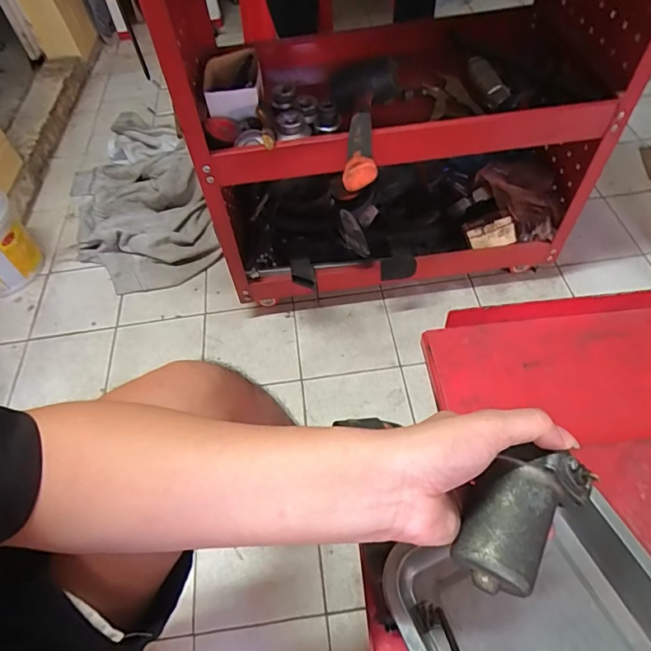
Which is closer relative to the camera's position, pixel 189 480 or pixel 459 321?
pixel 189 480

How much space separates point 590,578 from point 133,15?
95.8cm

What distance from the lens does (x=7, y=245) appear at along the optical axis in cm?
100.8

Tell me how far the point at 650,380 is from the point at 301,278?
545 mm

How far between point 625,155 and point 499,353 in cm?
98.0

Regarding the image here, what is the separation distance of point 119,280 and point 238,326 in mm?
335

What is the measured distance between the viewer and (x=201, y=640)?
0.677 meters

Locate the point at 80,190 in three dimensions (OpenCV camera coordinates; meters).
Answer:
(-0.683, -0.375, 1.284)

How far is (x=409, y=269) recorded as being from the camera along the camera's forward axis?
2.945ft

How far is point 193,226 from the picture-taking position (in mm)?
1139

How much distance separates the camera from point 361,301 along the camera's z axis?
102.8cm

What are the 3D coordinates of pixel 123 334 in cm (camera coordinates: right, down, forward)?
(-44.2, 1.9, 100.8)

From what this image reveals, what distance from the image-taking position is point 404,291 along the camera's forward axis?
1042mm

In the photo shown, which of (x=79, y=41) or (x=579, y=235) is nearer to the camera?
(x=579, y=235)

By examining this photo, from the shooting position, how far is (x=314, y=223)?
97.1cm

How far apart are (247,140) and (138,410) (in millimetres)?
527

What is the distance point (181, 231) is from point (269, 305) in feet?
1.029

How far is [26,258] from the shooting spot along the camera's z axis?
1072 mm

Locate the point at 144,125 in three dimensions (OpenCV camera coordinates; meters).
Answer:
(-0.518, -0.572, 1.320)

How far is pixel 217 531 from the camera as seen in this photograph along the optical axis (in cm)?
26.2

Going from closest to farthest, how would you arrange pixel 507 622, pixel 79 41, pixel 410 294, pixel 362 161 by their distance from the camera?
pixel 507 622, pixel 362 161, pixel 410 294, pixel 79 41

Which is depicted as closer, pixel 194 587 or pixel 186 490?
pixel 186 490

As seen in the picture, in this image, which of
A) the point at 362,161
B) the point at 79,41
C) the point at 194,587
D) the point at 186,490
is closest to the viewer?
the point at 186,490
